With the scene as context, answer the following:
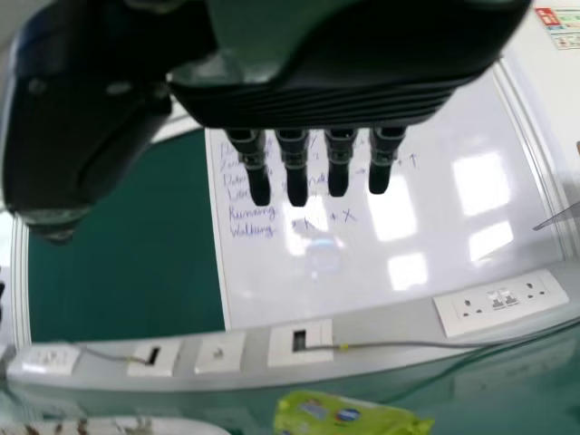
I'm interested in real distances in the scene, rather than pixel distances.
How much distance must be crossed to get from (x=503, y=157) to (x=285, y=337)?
0.499 meters

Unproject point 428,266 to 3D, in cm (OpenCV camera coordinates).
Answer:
(19.1, 9.2, 55.3)

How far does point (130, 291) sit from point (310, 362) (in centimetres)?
37.1

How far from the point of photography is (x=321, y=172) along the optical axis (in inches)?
23.40

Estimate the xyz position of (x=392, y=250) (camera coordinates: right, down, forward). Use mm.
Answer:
(131, 64, 562)

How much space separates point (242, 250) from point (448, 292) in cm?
36.2

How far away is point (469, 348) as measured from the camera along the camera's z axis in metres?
0.436

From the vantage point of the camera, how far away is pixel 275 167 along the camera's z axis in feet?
1.998

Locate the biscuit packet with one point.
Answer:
(349, 415)

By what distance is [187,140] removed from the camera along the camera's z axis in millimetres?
638

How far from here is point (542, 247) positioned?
535mm

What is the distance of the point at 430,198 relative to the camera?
57.2 cm

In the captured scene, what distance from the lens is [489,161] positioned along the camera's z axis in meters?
0.571

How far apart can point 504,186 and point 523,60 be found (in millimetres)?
297

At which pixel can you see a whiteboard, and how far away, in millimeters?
(381, 245), 564 millimeters

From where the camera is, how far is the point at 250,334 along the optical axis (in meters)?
0.521
